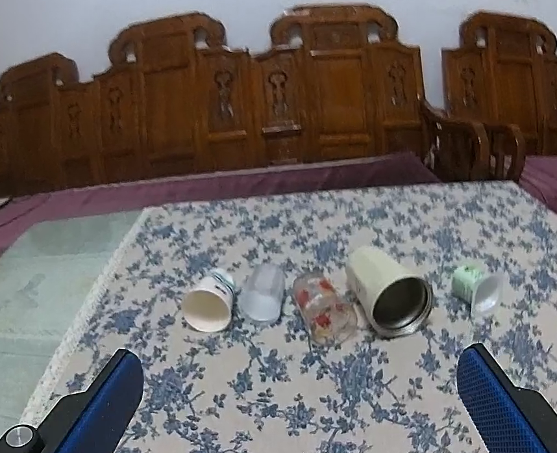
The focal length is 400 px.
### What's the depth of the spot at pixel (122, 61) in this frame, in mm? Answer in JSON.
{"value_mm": 1549}

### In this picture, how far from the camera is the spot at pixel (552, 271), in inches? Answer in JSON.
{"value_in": 22.9}

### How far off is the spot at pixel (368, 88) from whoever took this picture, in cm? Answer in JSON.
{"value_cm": 153.6}

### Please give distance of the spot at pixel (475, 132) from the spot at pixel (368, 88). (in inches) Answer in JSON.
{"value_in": 24.6}

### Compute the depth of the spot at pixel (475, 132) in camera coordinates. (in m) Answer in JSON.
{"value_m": 1.021}

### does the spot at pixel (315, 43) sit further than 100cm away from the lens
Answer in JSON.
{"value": true}

